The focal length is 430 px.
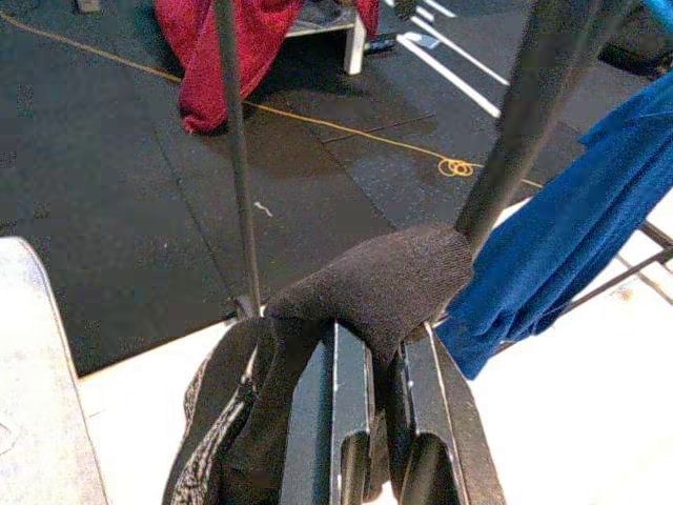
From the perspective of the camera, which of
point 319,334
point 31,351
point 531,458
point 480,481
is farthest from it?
point 531,458

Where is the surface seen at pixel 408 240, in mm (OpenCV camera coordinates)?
(16, -3, 103)

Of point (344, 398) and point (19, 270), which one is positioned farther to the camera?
point (19, 270)

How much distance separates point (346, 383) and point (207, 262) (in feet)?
3.162

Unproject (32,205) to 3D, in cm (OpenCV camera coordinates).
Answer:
(-74.5, -10.9, 102.7)

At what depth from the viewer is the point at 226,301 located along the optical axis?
3.043 ft

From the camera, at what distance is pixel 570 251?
573 millimetres

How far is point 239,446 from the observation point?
0.101m

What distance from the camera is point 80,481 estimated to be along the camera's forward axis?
40.3 centimetres

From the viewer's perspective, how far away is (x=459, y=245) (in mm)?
103

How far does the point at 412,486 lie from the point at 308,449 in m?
0.020

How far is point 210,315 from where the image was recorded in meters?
0.901

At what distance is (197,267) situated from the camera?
3.196 ft

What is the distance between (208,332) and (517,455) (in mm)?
642

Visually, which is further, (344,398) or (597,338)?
(597,338)

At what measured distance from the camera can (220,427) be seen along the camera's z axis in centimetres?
10.2

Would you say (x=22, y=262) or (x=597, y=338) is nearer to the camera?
(x=22, y=262)

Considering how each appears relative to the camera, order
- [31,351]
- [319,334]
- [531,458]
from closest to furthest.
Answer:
[319,334], [31,351], [531,458]

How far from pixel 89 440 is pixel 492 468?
19.79 inches

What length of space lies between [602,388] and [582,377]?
0.141 ft

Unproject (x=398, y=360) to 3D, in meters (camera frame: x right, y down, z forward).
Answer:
(0.011, 0.021, 0.081)

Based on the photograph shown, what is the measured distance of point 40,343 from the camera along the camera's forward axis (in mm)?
484

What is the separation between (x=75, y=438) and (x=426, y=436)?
0.486 meters
